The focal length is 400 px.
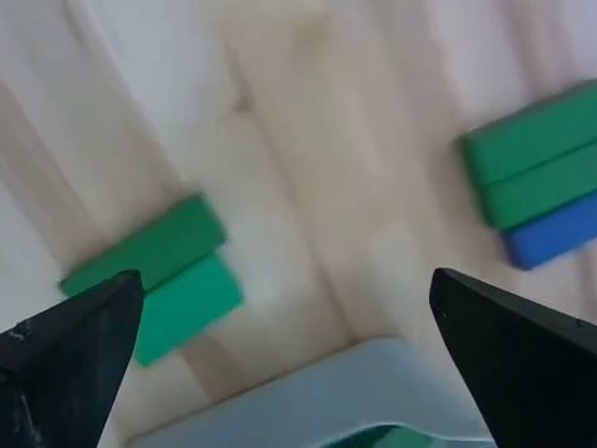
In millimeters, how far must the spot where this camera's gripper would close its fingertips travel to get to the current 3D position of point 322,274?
100

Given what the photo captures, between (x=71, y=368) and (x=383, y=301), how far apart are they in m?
0.17

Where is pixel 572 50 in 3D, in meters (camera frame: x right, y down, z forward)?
(0.129, -0.082, 0.203)

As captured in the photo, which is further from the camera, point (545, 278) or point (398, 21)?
point (545, 278)

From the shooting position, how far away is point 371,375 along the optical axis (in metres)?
0.19

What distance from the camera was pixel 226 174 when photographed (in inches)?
7.31

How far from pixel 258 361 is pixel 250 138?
0.12 metres

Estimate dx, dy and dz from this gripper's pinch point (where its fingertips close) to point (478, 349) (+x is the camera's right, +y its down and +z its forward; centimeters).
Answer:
(4.0, 1.0, -1.6)

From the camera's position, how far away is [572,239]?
0.699 feet

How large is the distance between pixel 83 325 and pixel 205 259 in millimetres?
108

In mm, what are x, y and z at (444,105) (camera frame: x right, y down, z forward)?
(68, -56, 197)

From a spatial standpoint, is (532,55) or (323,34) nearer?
(323,34)

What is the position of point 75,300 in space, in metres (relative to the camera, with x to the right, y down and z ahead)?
(-0.046, 0.016, 0.080)

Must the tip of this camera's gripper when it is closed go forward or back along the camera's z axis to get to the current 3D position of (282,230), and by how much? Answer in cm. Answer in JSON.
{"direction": "forward", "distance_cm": 8.9}

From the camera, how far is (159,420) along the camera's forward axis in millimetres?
213

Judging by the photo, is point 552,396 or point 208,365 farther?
point 208,365

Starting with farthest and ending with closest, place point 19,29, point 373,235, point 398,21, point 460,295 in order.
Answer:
point 373,235 → point 398,21 → point 19,29 → point 460,295

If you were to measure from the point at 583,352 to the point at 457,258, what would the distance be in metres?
0.16

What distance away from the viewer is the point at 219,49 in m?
0.17

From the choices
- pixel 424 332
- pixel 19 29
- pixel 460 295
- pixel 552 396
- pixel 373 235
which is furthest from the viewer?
pixel 424 332

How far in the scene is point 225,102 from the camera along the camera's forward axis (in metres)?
0.18

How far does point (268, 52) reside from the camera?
17.5 centimetres

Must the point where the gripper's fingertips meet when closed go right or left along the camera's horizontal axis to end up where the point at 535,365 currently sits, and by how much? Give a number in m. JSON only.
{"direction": "right", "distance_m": 0.044}

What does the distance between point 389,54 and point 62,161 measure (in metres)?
0.15

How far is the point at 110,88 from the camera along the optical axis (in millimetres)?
166

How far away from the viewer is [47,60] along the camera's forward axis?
158 mm

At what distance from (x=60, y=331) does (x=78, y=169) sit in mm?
127
